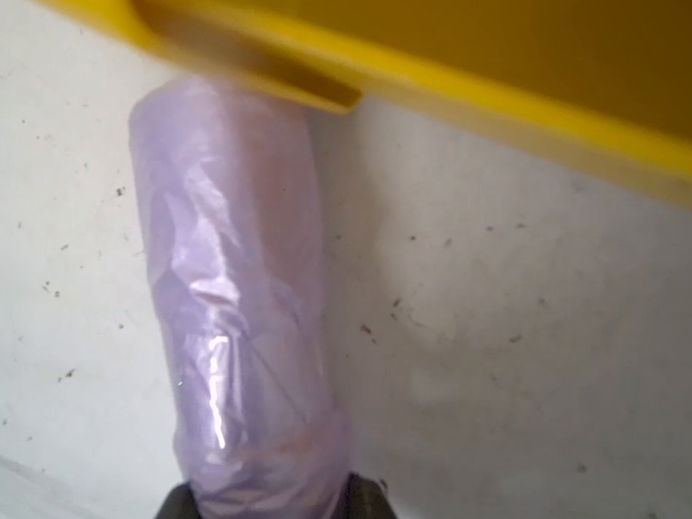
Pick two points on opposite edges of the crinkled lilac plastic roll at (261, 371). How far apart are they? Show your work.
Real span ~ 2.7 cm
Opposite edges: (172, 383), (323, 364)
Span in the image = sqrt((323 - 172)**2 + (383 - 364)**2) = 152 px
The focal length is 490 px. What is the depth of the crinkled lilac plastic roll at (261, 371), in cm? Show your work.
Distance from the camera = focal length * real span / span in the image = 490 * 2.7 / 152 = 8.7 cm
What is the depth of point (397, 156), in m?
0.10
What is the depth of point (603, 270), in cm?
8.7
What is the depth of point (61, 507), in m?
0.15
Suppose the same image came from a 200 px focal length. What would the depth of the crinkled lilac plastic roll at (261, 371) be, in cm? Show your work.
Distance from the camera = focal length * real span / span in the image = 200 * 2.7 / 152 = 3.6 cm
